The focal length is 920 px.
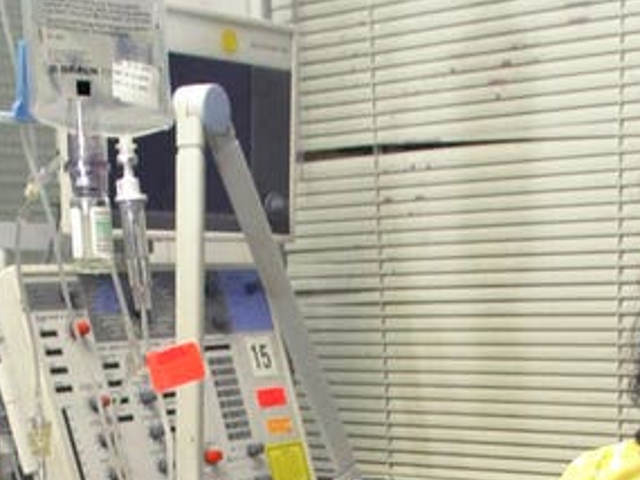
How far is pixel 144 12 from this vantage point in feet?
4.45

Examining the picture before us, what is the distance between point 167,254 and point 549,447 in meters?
1.00

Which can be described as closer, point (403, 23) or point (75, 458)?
point (75, 458)

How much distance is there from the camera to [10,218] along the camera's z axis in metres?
2.13

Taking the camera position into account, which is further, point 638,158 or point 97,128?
point 638,158

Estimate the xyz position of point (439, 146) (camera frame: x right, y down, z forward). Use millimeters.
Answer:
(301, -234, 2310)

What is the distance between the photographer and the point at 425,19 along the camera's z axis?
2.33 metres

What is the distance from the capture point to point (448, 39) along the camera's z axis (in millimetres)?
2290

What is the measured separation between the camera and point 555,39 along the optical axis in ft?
6.95

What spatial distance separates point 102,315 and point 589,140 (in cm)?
114

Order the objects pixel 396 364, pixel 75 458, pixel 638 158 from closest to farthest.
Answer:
pixel 75 458 < pixel 638 158 < pixel 396 364

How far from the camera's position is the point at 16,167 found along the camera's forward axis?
218 centimetres

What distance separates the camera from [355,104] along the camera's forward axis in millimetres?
2461

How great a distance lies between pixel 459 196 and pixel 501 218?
0.42ft

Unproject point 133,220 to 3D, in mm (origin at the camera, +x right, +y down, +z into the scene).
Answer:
(-257, -26, 1326)

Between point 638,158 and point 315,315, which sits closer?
point 638,158

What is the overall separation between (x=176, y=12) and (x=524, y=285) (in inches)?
39.2

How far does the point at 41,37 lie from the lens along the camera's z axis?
125 cm

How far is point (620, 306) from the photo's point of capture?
2.05 m

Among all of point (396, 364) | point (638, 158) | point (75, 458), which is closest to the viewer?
point (75, 458)

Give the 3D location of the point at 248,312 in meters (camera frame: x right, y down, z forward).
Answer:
(-0.16, 0.17, 2.11)

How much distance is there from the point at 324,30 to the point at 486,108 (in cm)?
54

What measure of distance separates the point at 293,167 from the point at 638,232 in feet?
2.68
